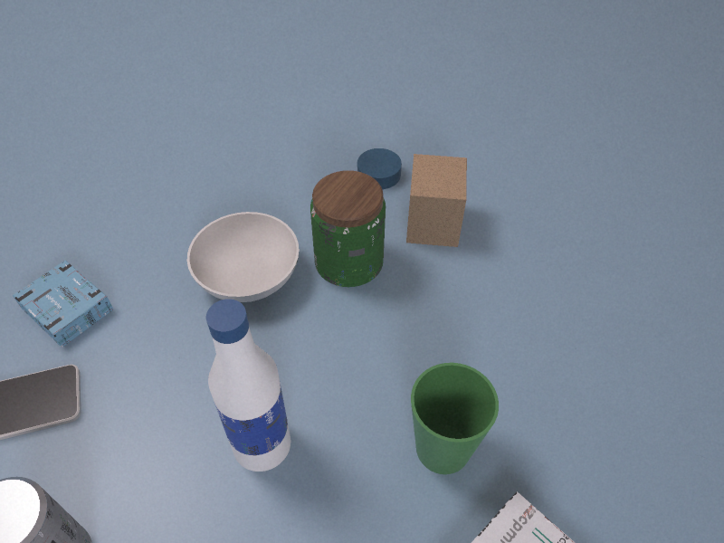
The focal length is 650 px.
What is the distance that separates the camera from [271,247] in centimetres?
82.3

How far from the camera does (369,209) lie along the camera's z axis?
0.712m

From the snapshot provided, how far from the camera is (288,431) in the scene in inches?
25.53

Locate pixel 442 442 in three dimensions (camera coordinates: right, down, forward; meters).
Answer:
(0.071, 0.150, 0.570)

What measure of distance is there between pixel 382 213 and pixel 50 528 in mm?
440

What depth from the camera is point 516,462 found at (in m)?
0.659

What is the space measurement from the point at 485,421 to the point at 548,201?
39.4cm

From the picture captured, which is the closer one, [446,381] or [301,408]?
[446,381]

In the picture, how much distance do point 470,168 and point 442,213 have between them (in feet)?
0.554

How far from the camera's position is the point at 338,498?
2.088 ft

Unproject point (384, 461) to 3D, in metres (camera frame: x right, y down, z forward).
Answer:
(0.023, 0.192, 0.660)

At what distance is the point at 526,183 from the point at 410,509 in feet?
1.610

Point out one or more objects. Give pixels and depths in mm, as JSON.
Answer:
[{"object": "box", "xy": [437, 200], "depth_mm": 778}, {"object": "cup", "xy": [452, 414], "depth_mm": 667}, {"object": "bowl", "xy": [243, 256], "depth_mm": 824}, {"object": "bottle", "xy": [246, 390], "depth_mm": 537}]

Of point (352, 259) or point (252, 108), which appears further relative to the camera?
point (252, 108)

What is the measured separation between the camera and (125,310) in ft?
2.544

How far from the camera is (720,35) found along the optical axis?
115.3 centimetres

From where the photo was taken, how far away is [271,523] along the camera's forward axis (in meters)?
0.621

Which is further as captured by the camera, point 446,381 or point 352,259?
point 352,259
